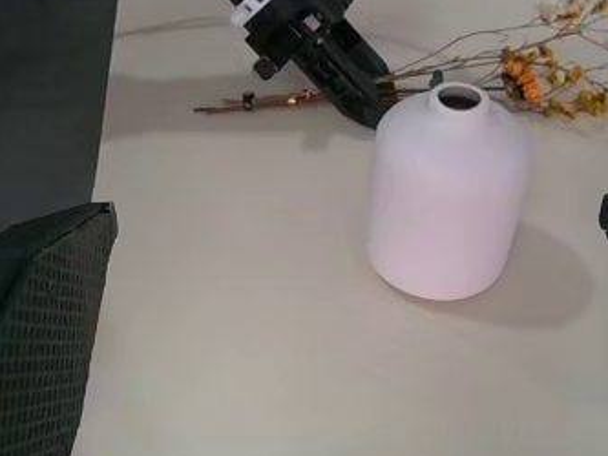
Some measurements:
Along the viewing direction, how far away is the surface at (x=457, y=157)?
From where the picture was taken, the surface at (x=457, y=157) is about 11.7 in away.

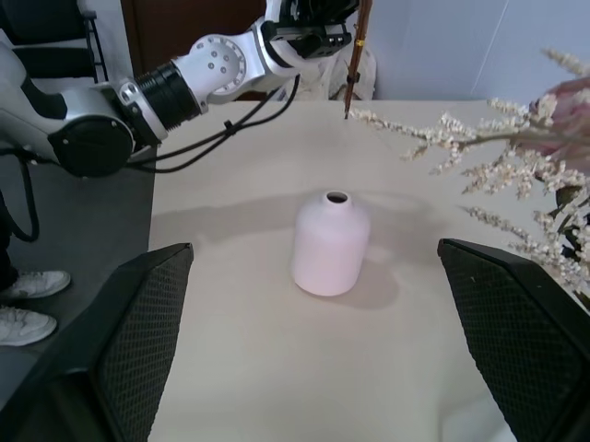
Along the viewing direction, how far away is the surface at (x=203, y=86)?
From where the picture was taken, the surface at (x=203, y=86) is about 13.2 in away.

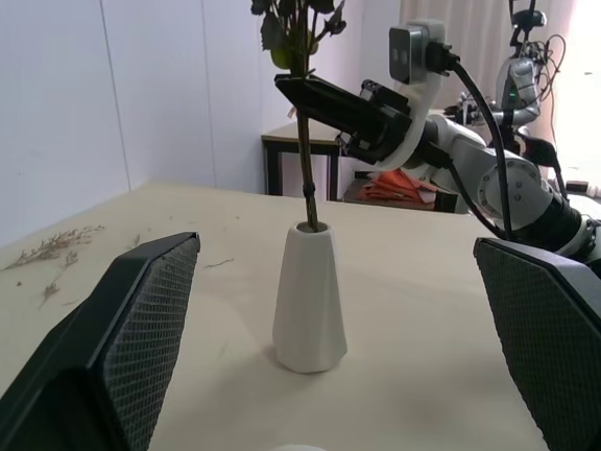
Along the viewing direction, how far away is the surface at (x=79, y=203)?
From where the picture was taken, the surface at (x=79, y=203) is about 30.8 in away.

